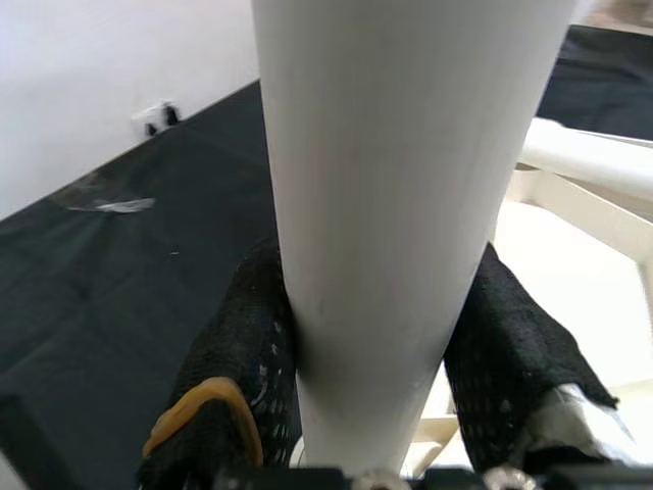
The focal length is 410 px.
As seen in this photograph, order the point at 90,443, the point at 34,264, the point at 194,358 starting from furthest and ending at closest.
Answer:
the point at 34,264, the point at 90,443, the point at 194,358

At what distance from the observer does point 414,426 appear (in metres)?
0.096

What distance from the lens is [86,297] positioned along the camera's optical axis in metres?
0.300

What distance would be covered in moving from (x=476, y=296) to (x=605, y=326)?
0.854ft

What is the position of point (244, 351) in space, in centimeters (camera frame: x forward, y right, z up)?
(6.1, -1.3, -1.7)

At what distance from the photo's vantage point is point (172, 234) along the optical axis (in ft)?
1.115

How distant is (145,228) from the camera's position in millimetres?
346

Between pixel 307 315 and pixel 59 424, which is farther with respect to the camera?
pixel 59 424

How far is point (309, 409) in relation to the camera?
9.2 cm

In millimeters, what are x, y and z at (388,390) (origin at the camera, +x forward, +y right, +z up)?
(75, 11, -28)

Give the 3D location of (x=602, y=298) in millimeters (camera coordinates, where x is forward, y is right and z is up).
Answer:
(283, 190, -43)

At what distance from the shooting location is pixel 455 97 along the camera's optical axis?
51mm

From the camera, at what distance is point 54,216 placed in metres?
0.357

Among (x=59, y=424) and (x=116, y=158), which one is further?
(x=116, y=158)

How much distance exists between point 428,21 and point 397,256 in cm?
2.9

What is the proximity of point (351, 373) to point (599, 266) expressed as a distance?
30.3 centimetres

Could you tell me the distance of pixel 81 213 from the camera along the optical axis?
359 millimetres

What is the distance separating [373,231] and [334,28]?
25 mm

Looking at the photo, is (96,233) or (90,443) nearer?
(90,443)

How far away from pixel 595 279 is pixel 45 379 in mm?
384

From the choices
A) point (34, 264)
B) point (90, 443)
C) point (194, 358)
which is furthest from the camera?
point (34, 264)

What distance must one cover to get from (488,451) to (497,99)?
5.3 centimetres

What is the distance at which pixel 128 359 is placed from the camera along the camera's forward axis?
0.268 meters
